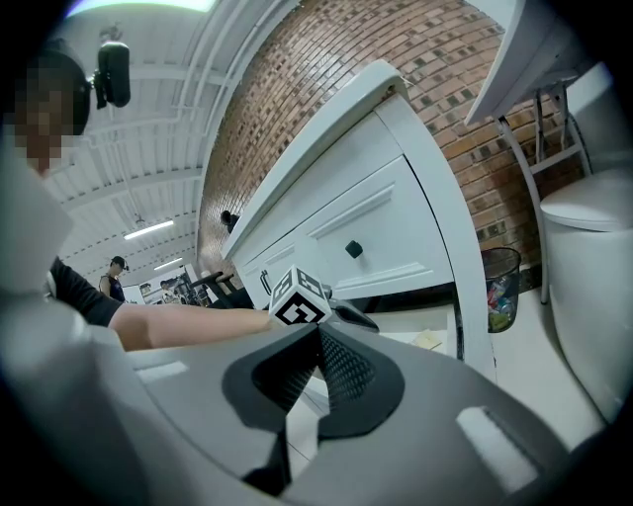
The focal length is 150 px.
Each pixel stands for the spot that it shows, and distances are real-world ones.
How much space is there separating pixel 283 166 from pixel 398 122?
23.5 cm

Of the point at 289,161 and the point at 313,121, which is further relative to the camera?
the point at 289,161

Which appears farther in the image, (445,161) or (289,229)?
(289,229)

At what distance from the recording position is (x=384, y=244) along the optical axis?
0.851ft

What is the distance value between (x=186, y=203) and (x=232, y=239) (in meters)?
3.602

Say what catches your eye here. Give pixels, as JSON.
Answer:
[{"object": "waste bin", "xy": [501, 278]}]

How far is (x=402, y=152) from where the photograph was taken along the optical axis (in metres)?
0.187

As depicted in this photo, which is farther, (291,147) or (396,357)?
(291,147)

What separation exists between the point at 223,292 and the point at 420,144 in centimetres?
114.1

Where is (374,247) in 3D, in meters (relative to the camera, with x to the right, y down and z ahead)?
(0.107, -0.007, 0.273)

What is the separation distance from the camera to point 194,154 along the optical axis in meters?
1.820

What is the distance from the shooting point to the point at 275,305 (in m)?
0.193

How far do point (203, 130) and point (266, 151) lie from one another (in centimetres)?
164.1

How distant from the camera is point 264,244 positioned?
0.523 meters

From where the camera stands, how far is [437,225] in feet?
0.629

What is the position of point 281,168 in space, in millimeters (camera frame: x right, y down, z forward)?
(-81, -184, 302)

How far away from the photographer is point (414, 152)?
17.3 cm

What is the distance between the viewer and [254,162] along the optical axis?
1.111 m
